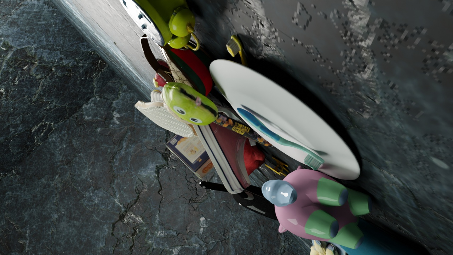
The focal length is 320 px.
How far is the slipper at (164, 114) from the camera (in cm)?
74.9
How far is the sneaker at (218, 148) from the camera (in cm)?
62.6
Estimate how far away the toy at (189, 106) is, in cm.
49.6
